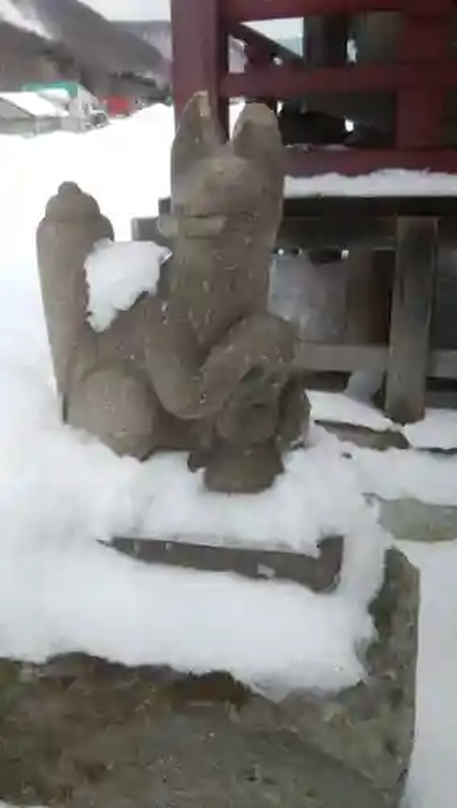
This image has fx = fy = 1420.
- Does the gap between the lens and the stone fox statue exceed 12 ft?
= No.
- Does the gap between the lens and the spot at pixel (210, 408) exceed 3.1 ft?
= Yes.
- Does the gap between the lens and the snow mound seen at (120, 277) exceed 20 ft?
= No.
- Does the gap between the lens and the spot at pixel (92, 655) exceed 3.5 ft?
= Yes.
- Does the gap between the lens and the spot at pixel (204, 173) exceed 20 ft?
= No.
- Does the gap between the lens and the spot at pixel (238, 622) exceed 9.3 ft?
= No.
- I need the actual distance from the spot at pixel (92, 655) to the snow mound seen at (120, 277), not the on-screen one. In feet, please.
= 2.0
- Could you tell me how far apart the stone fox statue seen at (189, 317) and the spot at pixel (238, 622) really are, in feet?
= 1.6
